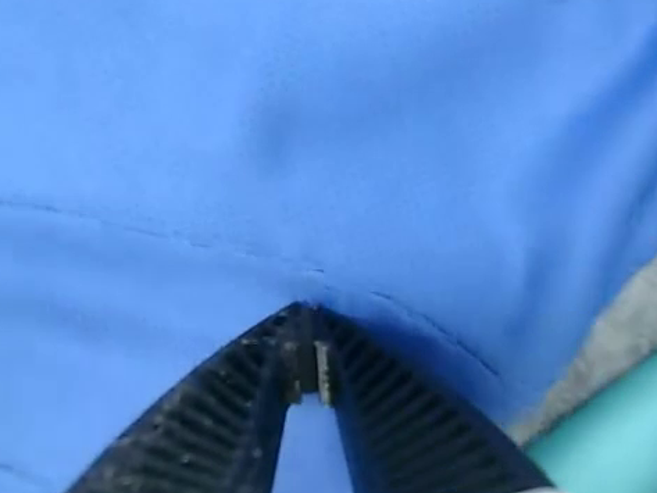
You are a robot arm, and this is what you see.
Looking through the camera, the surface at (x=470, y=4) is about 0.10 m away.
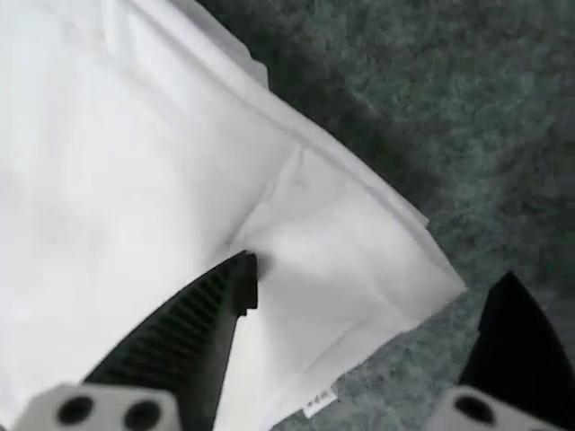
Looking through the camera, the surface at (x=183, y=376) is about 0.08 m away.
